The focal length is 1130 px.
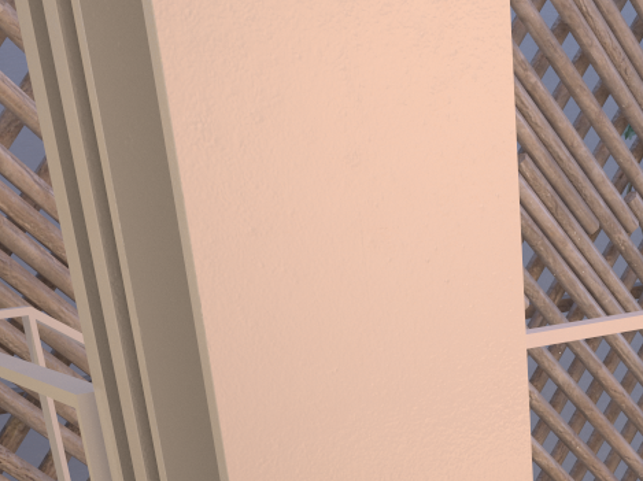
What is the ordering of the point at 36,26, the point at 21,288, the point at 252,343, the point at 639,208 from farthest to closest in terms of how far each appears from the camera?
1. the point at 639,208
2. the point at 21,288
3. the point at 36,26
4. the point at 252,343

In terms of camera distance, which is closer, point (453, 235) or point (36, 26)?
point (453, 235)

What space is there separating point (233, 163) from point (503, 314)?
134 millimetres

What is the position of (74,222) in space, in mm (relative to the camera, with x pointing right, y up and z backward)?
(-112, 4, -572)

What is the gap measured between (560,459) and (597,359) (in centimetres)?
23

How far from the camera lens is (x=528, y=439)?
0.52 metres

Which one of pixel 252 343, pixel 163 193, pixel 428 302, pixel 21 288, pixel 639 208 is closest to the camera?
pixel 252 343

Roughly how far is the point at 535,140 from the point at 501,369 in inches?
74.9

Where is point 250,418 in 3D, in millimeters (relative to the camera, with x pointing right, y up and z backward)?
(-29, -67, -458)

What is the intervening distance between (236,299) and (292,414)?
0.05 meters

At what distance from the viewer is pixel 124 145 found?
1.72 feet

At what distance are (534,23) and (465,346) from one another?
1.95m

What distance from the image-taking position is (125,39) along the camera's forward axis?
0.53 m

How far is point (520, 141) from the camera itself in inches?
93.4

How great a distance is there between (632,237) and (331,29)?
407cm

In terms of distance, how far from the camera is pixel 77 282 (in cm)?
58

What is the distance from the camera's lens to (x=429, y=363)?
1.63 ft

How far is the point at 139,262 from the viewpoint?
1.72 ft

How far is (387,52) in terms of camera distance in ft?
1.60

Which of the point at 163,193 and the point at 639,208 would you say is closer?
the point at 163,193

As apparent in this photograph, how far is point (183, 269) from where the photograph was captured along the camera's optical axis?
532mm

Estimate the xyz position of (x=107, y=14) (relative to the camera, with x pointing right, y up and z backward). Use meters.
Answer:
(-0.08, 0.08, -0.52)

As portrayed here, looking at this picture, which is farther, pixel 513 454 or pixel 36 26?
pixel 36 26
